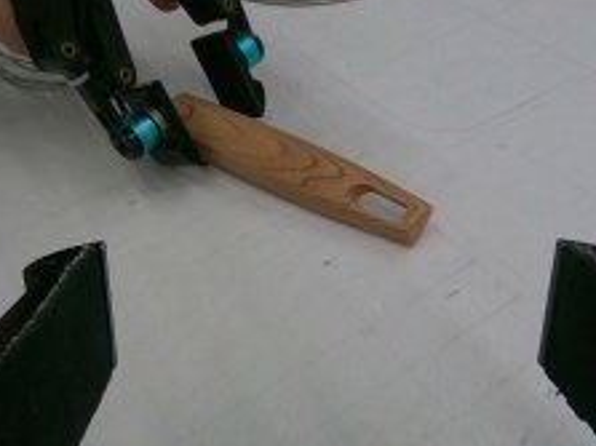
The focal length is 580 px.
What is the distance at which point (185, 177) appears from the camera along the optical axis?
0.812 ft

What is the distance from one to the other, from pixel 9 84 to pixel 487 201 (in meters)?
0.251

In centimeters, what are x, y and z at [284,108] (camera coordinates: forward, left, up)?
(27.9, 0.7, 5.4)

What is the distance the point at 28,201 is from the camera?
0.791 ft

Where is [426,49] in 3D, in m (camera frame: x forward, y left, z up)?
(0.311, -0.066, 0.090)

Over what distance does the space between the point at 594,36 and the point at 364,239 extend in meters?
0.189

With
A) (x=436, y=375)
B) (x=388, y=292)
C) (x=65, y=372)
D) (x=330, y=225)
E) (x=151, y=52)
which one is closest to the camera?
(x=65, y=372)

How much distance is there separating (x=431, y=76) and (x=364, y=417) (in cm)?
18.5

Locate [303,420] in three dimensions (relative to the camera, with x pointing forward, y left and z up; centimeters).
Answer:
(16.9, -0.1, -5.8)

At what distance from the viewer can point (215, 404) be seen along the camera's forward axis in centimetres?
17.3

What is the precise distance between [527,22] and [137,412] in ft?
0.930

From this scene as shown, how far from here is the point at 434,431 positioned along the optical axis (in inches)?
6.49

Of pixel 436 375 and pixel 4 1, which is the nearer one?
pixel 436 375

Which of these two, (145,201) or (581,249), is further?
(145,201)

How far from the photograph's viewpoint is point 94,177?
25.0cm

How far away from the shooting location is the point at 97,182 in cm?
24.8

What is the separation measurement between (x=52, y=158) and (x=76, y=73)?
0.235ft

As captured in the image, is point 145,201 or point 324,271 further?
point 145,201

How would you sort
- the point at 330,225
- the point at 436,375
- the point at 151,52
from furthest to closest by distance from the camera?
the point at 151,52 > the point at 330,225 > the point at 436,375

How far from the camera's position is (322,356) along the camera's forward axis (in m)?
0.183

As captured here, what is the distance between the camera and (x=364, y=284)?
204mm

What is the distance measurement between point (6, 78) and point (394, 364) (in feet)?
0.855

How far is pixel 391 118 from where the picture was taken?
27.0 centimetres
